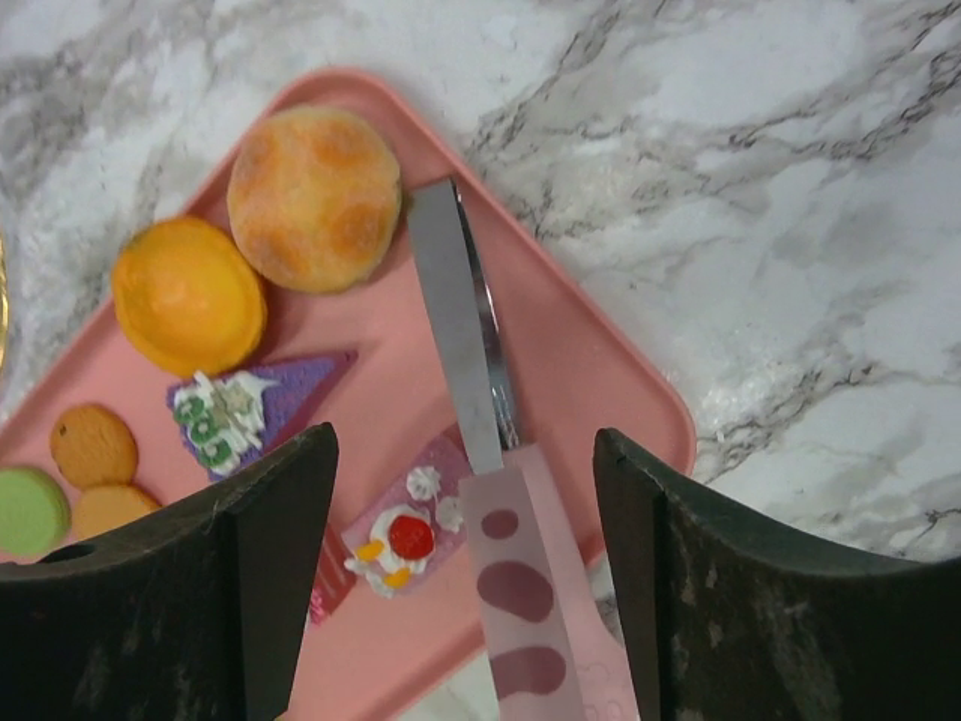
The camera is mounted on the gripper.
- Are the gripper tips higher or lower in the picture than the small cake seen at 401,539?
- higher
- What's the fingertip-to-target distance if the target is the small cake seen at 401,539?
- 2.8 inches
